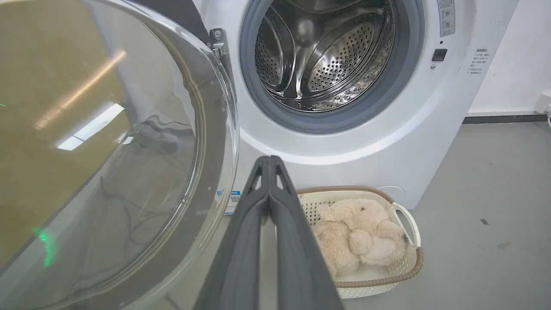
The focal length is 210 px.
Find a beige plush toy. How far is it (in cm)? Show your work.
Location: (362, 232)
Edge pixels: (353, 199), (366, 263)
Span in pixels = √((366 − 353)² + (263 − 199)²) = 65 px
Actual span ≈ 14.8 cm
Distance from the camera = focal length × actual span ÷ span in pixels = 210 × 14.8 ÷ 65 = 47.8 cm
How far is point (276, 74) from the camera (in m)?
0.79
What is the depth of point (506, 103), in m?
0.96
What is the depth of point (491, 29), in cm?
33.7
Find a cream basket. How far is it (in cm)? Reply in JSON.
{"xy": [408, 267], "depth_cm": 42.3}
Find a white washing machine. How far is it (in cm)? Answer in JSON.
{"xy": [365, 142], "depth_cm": 50.9}
